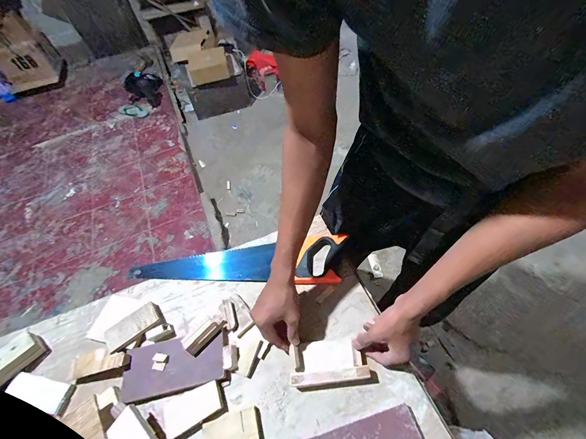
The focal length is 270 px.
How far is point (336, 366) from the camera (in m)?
0.467
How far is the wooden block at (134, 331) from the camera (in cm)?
55.4
